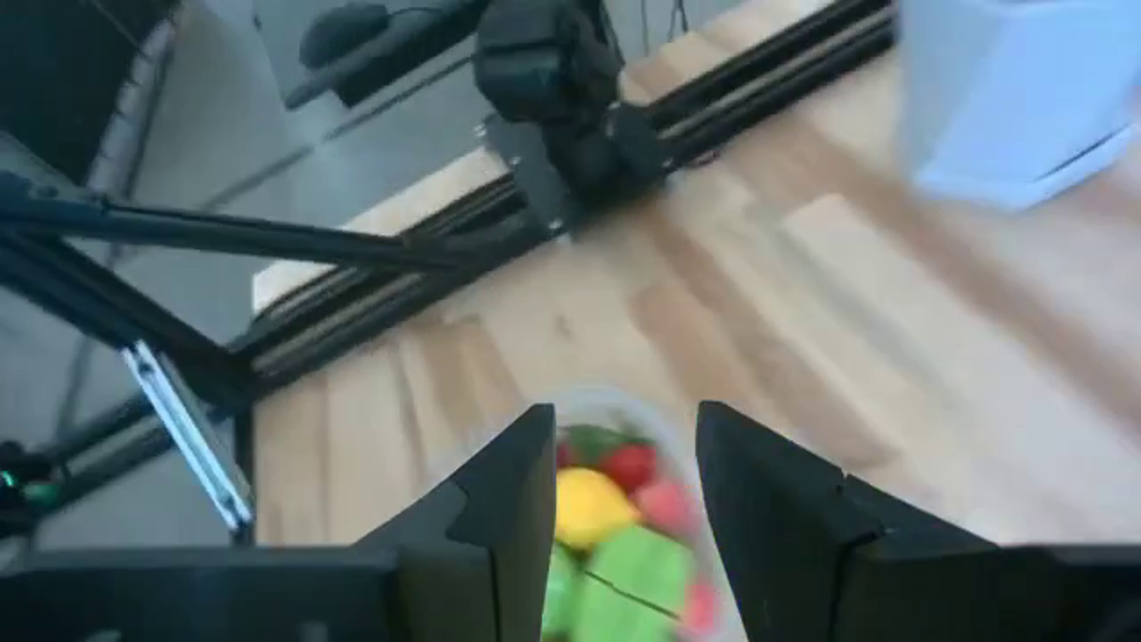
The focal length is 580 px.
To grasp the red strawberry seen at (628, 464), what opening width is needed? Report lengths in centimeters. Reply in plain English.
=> About 2.7 centimetres, judging by the image.
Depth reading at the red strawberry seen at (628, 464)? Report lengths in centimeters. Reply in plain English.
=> Close to 31.4 centimetres.
